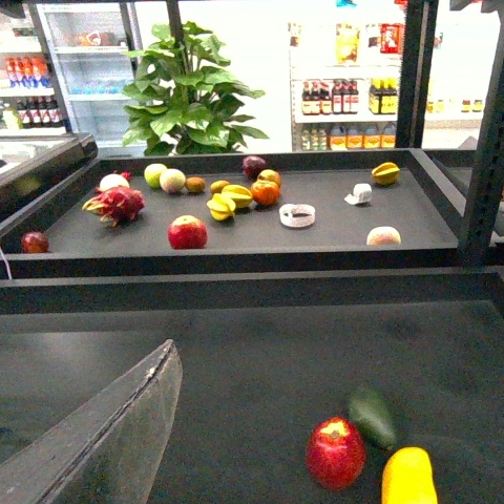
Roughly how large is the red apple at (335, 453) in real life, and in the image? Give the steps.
Physical span ≈ 8.0 cm
Endpoints: (317, 481), (354, 425)
Apparent span = sqrt((354 - 317)^2 + (481 - 425)^2) = 67 px
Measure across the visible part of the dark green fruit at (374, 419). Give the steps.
Physical span ≈ 8.5 cm
Endpoints: (353, 393), (395, 443)
Apparent span = sqrt((395 - 353)^2 + (443 - 393)^2) = 65 px
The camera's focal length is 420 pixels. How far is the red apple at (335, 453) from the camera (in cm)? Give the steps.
Distance = focal length * physical span / apparent span = 420 * 8.0 / 67 = 50.1 cm
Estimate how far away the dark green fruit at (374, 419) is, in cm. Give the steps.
Distance = focal length * physical span / apparent span = 420 * 8.5 / 65 = 54.9 cm
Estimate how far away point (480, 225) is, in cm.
81.1
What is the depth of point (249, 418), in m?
0.616
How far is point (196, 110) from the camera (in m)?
2.158
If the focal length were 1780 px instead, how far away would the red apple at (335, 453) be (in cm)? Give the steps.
Distance = focal length * physical span / apparent span = 1780 * 8.0 / 67 = 212.5 cm
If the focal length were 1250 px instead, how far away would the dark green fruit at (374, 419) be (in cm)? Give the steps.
Distance = focal length * physical span / apparent span = 1250 * 8.5 / 65 = 163.5 cm
